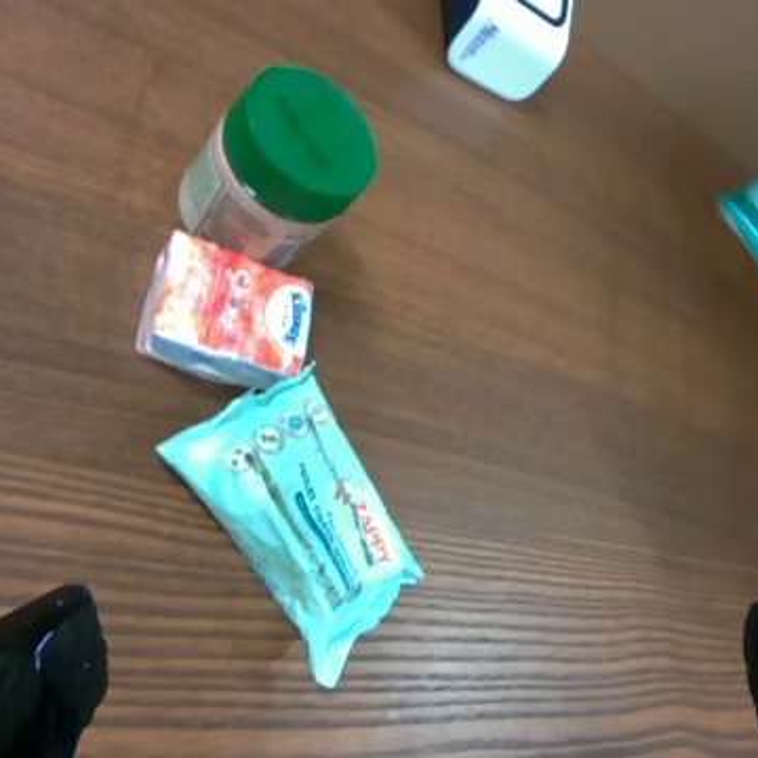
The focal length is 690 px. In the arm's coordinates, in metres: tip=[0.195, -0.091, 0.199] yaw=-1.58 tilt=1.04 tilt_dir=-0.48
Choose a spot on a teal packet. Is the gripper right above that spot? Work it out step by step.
Teal packet: pixel (268, 464)
Going straight down, the gripper lands at: (72, 656)
Error right in the picture ≈ 0.056 m
Error up in the picture ≈ 0.080 m
Picture right, in the arm's axes = (cos(yaw), sin(yaw)) = (cos(-1.58), sin(-1.58)) = (-0.009, -1.000)
Picture up, in the arm's axes = (-sin(yaw), cos(yaw)) = (1.000, -0.009)
Move = error right × picture right + error up × picture up = 0.056 × (-0.009, -1.000) + 0.080 × (1.000, -0.009) = (0.079, -0.057) m
Goal = tip + move = (0.195, -0.091) + (0.079, -0.057) = (0.274, -0.148) m
Length of the move = √(0.079² + (-0.057)²) = 0.097 m
Lined up (within 0.02 m)? 0.097 ≥ 0.02, so no
